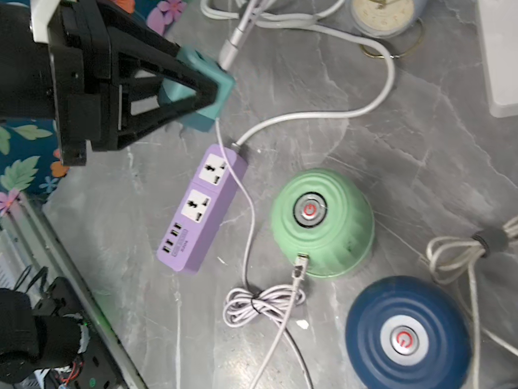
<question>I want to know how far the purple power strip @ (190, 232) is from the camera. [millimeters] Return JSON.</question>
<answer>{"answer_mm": 426}</answer>
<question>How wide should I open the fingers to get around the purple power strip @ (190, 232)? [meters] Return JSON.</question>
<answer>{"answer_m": 0.057}</answer>
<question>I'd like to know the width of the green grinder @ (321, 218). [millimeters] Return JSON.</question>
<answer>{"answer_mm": 79}</answer>
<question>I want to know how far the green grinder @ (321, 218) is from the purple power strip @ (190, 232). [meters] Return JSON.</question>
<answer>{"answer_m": 0.204}</answer>
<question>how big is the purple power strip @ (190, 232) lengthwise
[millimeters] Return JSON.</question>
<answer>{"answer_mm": 141}</answer>
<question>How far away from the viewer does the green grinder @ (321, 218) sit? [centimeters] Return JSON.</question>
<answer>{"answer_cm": 27.4}</answer>
